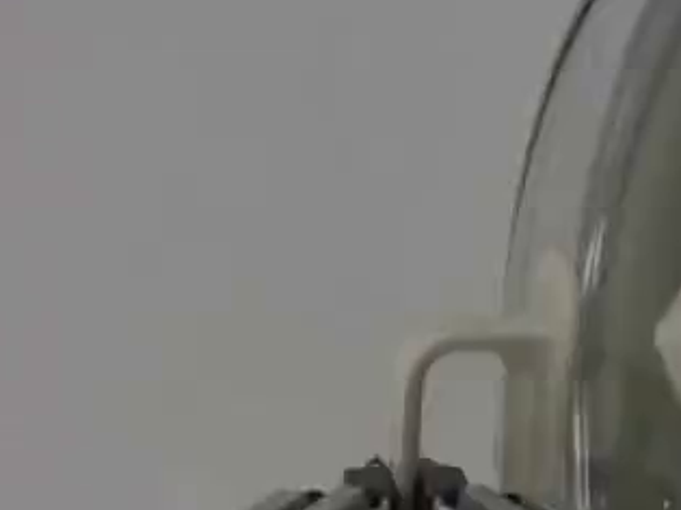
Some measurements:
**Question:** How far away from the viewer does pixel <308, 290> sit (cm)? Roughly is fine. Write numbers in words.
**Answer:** forty-nine centimetres

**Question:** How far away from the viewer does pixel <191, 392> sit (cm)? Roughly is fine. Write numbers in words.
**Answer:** fifty centimetres

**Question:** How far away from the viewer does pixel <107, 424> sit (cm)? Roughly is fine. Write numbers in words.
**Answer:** fifty-one centimetres

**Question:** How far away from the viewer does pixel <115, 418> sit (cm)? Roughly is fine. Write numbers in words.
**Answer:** fifty-one centimetres

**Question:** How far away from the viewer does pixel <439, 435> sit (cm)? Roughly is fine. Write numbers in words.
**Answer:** fifty centimetres

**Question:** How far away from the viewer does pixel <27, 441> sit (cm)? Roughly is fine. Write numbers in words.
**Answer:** fifty-one centimetres

